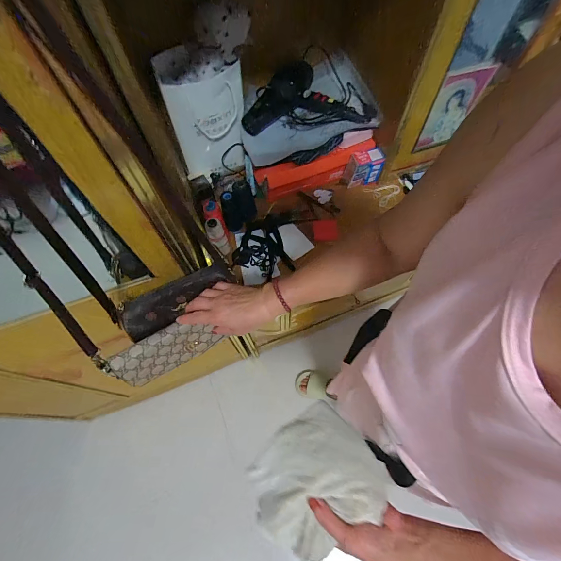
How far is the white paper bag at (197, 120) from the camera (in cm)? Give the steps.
Endpoints: (183, 45), (225, 171)
Actual size ≈ 32.7 cm
Size in pixels = √((225 - 183)² + (171 - 45)²) = 133 px
Focal length ≈ 290 px
Depth = focal length × actual size / size in pixels = 290 × 32.7 / 133 = 71.3 cm
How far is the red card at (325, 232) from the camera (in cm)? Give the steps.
Endpoints: (312, 230), (338, 230)
Actual size ≈ 6.8 cm
Size in pixels = 338 - 312 = 26 px
Depth = focal length × actual size / size in pixels = 290 × 6.8 / 26 = 75.8 cm
